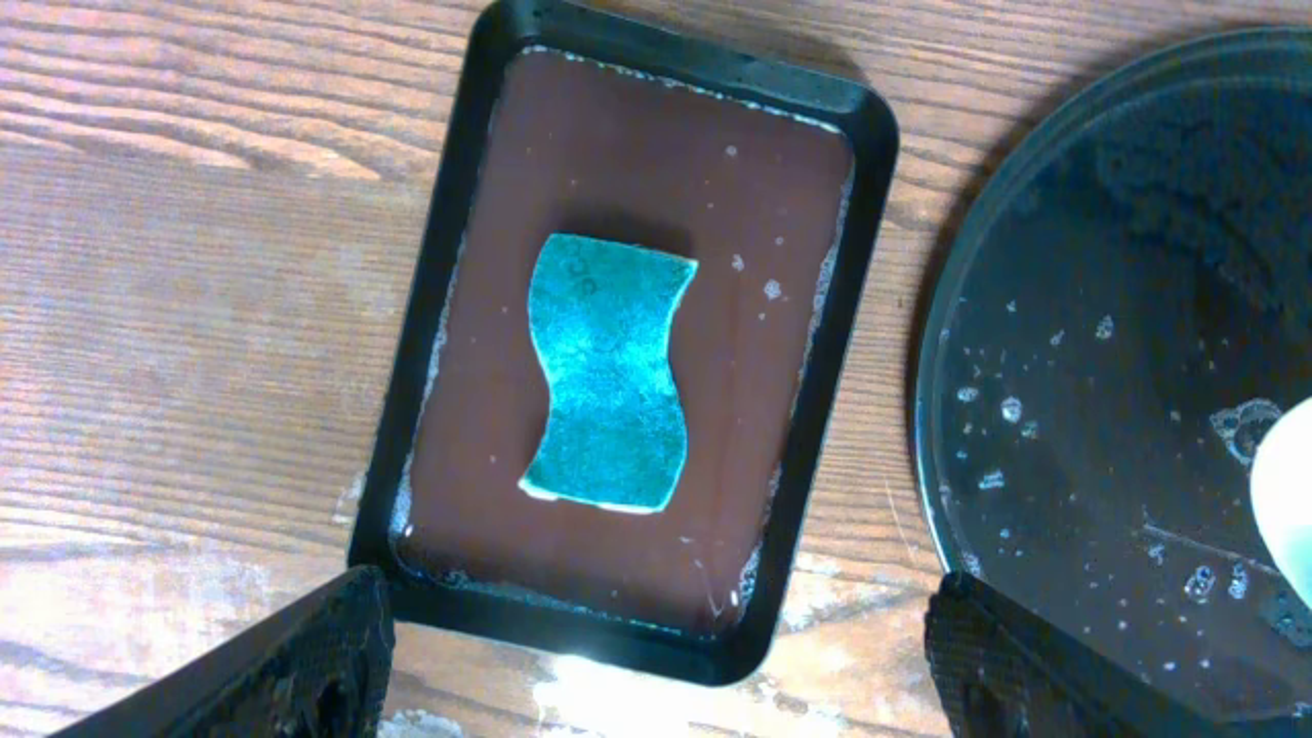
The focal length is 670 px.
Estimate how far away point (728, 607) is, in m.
0.326
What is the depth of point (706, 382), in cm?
32.1
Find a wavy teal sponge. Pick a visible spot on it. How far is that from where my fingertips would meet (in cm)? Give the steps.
Where the fingertips would meet: pixel (654, 606), depth ≈ 9.5 cm
Wavy teal sponge: pixel (605, 370), depth ≈ 29.3 cm
Ahead = object depth − fingertip depth = 29.3 − 9.5 = 19.8 cm
Right of the fingertips ≈ -2.3 cm
Down from the fingertips ≈ -3.4 cm
Straight-line distance = √(ahead² + right² + down²) = √(19.8² + (-2.3)² + (-3.4)²) = 20.2 cm
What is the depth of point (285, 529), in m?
0.318
